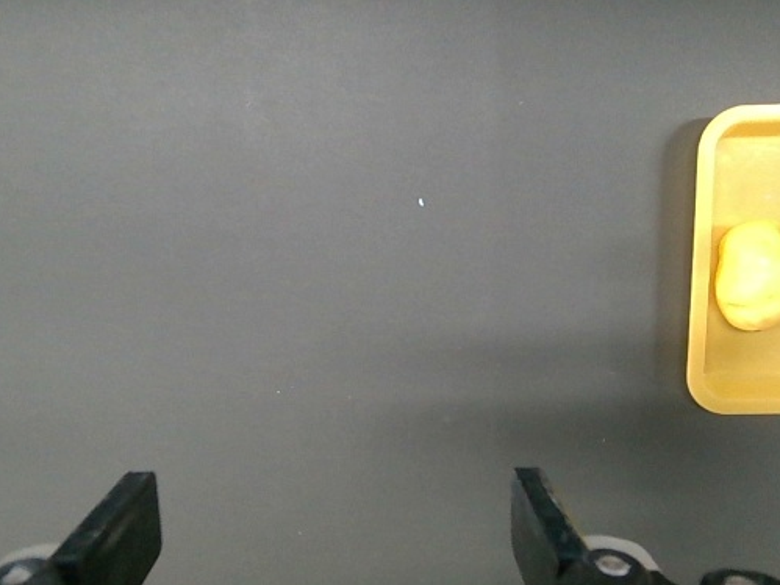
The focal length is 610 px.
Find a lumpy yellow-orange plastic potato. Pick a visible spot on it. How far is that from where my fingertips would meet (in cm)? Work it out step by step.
Where the fingertips would meet: pixel (337, 509), depth: about 16.4 cm
Lumpy yellow-orange plastic potato: pixel (762, 258), depth: about 48.4 cm
Ahead = object depth - fingertip depth = 48.4 - 16.4 = 32.0 cm
Right of the fingertips: about 32.2 cm
Down from the fingertips: about -8.0 cm
Straight-line distance = sqrt(ahead^2 + right^2 + down^2) = sqrt(32.0^2 + 32.2^2 + (-8.0)^2) = 46.1 cm
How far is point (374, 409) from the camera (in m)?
0.572
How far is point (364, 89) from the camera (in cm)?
53.0
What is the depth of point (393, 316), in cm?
55.8
